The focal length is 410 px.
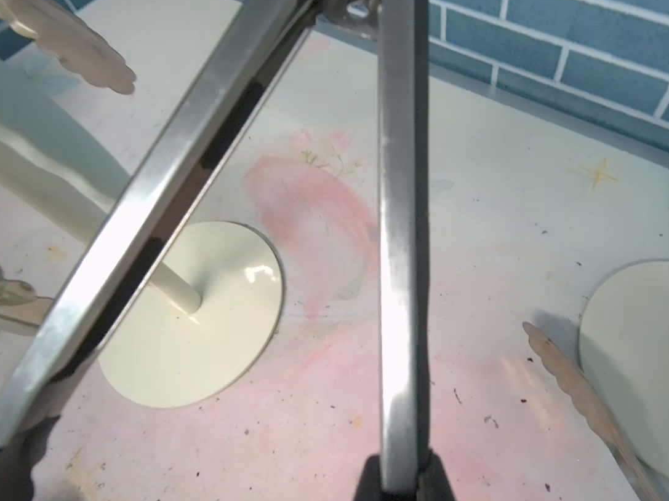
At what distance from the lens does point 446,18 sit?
0.406 m

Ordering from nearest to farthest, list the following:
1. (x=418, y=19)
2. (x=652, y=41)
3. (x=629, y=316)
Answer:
(x=418, y=19) → (x=629, y=316) → (x=652, y=41)

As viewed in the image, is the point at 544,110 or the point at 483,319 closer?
the point at 483,319

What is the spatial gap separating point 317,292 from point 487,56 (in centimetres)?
28.6

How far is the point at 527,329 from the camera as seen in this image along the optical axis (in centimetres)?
26.4

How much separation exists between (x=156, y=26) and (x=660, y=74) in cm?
57.2

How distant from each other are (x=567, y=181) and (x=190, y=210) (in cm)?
33.3

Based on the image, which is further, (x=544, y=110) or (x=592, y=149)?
(x=544, y=110)

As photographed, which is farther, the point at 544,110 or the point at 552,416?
the point at 544,110

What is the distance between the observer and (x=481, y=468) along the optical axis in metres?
0.250

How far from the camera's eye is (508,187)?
0.338m

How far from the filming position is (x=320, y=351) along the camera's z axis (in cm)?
30.7

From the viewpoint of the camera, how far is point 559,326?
0.277 m

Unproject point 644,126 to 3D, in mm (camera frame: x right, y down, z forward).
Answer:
(285, -106, 340)

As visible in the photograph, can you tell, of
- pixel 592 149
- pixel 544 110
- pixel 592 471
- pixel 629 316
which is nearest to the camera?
pixel 592 471

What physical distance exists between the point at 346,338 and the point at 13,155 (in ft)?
0.679

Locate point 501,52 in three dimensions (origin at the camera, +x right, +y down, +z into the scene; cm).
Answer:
(16.9, -18.5, 39.0)

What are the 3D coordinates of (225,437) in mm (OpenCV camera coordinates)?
(-69, 115, 294)

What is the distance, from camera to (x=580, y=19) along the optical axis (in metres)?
0.315

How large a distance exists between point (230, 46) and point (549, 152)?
33.9 centimetres

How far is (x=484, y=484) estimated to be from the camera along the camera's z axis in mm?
246

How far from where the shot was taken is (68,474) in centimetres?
30.5

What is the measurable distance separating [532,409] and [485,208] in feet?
0.493
